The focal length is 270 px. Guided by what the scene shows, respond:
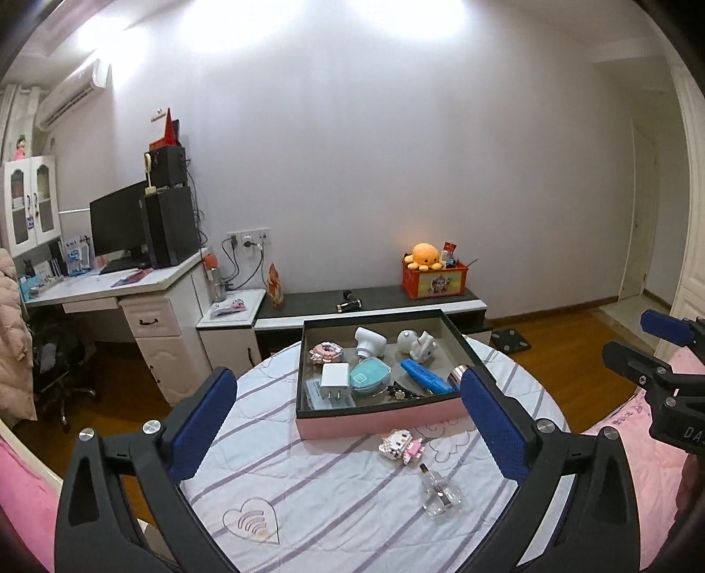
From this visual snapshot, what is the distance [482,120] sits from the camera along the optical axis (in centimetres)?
125.8

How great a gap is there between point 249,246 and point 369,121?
0.953 meters

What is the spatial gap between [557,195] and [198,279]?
2.414 meters

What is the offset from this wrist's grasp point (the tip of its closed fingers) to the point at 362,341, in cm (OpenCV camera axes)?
(3.0, 5.5, 33.8)

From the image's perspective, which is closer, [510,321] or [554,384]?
[554,384]

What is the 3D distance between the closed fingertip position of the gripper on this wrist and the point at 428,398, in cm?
24.4

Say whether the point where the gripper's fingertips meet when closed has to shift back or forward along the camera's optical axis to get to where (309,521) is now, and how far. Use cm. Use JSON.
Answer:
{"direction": "forward", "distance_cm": 8.4}

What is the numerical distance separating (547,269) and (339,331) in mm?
1979

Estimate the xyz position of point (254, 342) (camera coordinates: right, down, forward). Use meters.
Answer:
(-0.435, 0.251, 1.230)

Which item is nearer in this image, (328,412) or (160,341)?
(328,412)

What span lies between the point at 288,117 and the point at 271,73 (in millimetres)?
305

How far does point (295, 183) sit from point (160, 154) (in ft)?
2.413

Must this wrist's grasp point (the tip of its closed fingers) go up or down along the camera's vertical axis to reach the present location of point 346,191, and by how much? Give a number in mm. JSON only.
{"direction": "up", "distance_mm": 558}

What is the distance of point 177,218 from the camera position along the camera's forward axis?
1110mm

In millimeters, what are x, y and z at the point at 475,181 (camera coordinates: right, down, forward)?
(782, -654, 1409)

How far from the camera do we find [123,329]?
1.596m

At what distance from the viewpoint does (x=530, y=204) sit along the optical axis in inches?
58.33

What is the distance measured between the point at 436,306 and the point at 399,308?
0.193 meters

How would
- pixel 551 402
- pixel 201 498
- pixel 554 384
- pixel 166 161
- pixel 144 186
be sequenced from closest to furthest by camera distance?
1. pixel 201 498
2. pixel 551 402
3. pixel 166 161
4. pixel 144 186
5. pixel 554 384

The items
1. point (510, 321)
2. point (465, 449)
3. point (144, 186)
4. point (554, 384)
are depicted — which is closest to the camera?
point (465, 449)

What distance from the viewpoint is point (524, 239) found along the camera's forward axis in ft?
5.186

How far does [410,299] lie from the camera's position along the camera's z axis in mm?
1428

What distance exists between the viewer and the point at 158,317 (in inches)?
38.23

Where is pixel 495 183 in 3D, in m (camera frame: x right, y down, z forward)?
(0.933, -0.668, 1.419)

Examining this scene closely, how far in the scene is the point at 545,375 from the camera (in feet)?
4.097

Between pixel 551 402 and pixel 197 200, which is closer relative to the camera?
pixel 551 402

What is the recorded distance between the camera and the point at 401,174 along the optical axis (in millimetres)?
1371
